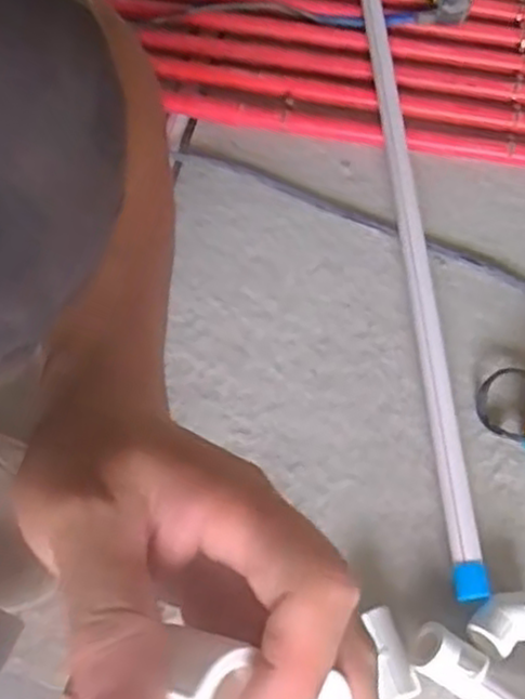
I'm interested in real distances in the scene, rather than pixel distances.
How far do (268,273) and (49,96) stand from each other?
476mm

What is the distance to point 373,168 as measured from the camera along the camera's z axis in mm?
705

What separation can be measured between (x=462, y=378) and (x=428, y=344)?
38 millimetres

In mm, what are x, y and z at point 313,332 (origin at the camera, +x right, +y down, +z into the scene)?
(43, -15, 627)

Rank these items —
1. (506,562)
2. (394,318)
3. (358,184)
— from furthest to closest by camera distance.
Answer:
(358,184)
(394,318)
(506,562)

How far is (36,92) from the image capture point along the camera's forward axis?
0.175 metres

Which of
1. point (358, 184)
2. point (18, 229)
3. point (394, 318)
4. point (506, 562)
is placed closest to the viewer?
point (18, 229)

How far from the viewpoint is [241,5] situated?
789mm

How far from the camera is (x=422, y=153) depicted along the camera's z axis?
27.95 inches

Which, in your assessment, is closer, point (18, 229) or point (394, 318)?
point (18, 229)

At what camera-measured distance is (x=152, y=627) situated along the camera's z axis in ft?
0.705

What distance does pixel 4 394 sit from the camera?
2.061 feet

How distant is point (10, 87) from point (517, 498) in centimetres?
48.3

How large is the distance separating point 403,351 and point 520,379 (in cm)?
9.4

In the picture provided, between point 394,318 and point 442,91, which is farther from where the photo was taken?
point 442,91

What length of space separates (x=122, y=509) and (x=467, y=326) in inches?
17.86

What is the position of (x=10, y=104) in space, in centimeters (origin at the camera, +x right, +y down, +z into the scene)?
(-5.4, -5.4, 17.1)

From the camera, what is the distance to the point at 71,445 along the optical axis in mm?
255

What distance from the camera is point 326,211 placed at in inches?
26.83

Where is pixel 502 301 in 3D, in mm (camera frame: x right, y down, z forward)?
(203, -42, 633)

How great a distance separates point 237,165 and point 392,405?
0.912 ft

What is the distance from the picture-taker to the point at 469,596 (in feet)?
1.657

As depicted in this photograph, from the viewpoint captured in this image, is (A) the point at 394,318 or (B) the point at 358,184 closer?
(A) the point at 394,318
